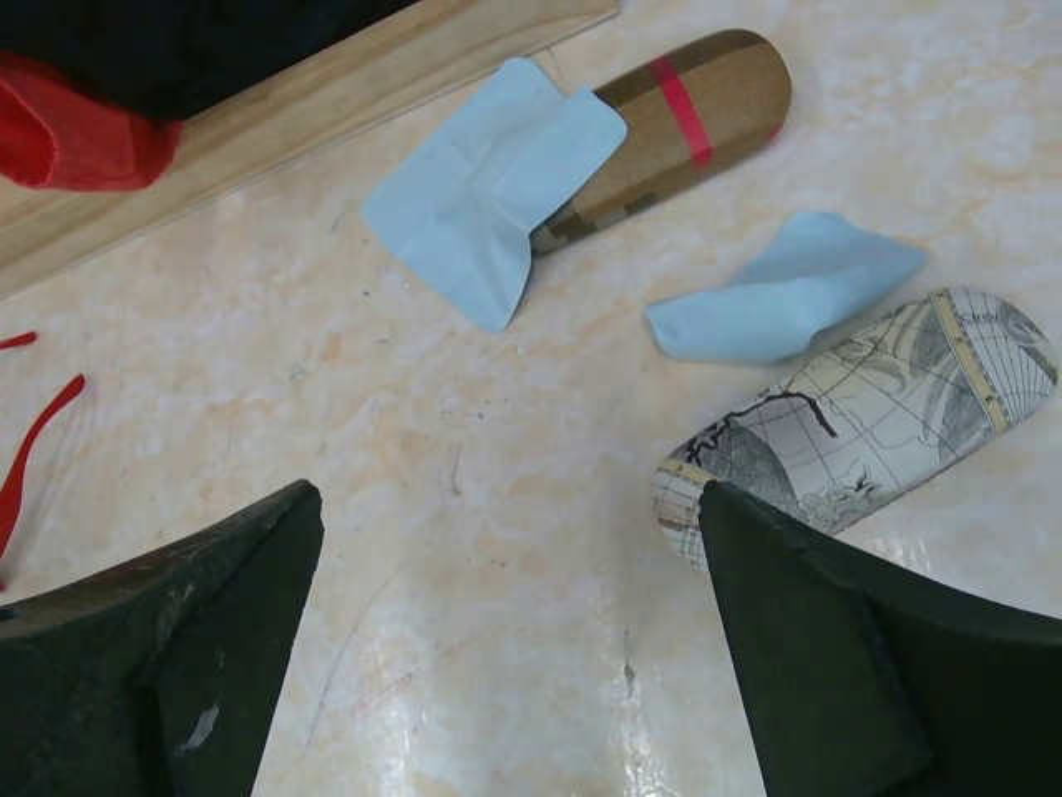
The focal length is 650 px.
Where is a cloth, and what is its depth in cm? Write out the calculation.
Position in the image: (458, 208)
Edges: (423, 278), (580, 89)
Span in pixels = √((580 − 423)² + (278 − 89)²) = 246 px
Real span ≈ 13.0 cm
Depth = focal length × real span / span in pixels = 650 × 13.0 / 246 = 34.3 cm
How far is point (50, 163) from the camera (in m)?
0.292
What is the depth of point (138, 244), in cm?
45.8
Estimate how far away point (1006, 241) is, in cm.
27.6
